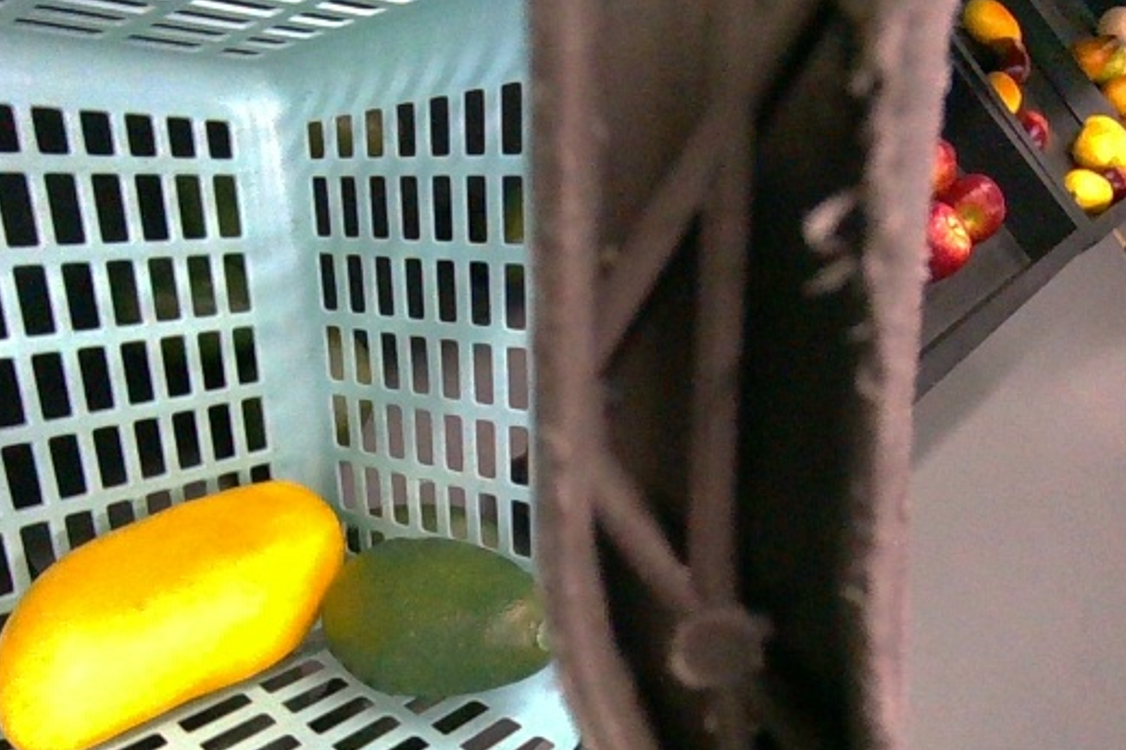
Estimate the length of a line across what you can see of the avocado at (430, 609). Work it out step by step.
Actual size ≈ 5.7 cm
Opposite edges: (413, 538), (451, 697)
Apparent size = √((451 - 413)² + (697 - 538)²) = 163 px
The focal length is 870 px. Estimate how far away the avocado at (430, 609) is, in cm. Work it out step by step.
Depth = focal length · actual size / apparent size = 870 · 5.7 / 163 = 30.4 cm
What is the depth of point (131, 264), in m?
0.28
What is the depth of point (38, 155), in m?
0.25
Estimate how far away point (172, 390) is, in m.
0.30
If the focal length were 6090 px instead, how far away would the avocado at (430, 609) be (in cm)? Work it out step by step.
Depth = focal length · actual size / apparent size = 6090 · 5.7 / 163 = 213.0 cm
